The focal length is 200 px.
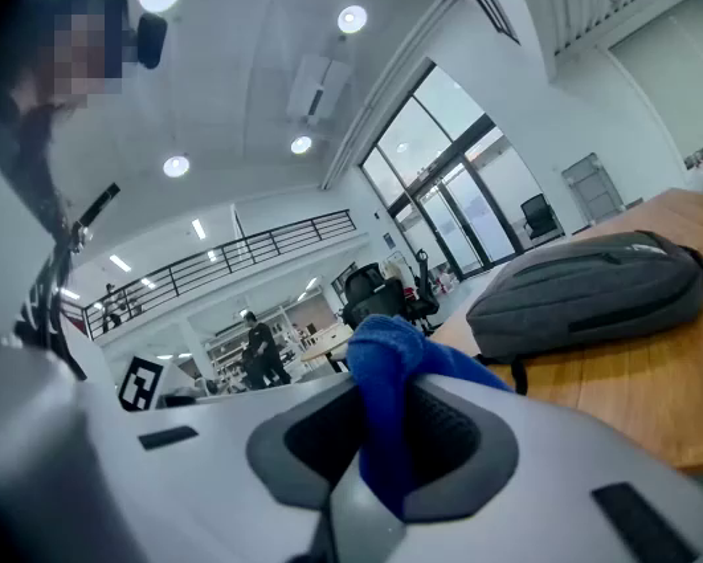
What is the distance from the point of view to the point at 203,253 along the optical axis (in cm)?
449.1

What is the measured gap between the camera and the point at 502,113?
2176mm

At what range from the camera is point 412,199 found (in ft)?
15.795

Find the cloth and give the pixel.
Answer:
(388, 398)

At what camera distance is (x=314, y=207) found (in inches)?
248.77

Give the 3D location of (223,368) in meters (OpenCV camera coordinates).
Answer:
(-2.949, 1.969, 4.063)

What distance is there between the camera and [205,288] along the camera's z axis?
164.66 inches

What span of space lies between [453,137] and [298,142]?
370.3 cm

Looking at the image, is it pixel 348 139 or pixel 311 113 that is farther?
pixel 348 139

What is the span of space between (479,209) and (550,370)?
173.97 inches

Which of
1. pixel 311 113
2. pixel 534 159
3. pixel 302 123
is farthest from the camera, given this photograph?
pixel 302 123

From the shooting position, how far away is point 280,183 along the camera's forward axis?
5776mm

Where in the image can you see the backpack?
(591, 288)

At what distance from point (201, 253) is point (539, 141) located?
23.952 feet

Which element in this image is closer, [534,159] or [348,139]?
[534,159]

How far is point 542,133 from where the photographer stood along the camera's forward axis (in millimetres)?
1821

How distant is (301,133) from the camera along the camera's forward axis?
4826 millimetres

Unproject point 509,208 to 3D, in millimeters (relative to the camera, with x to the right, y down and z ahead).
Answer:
(3043, -1431, 3031)

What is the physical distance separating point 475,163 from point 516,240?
1.801 metres
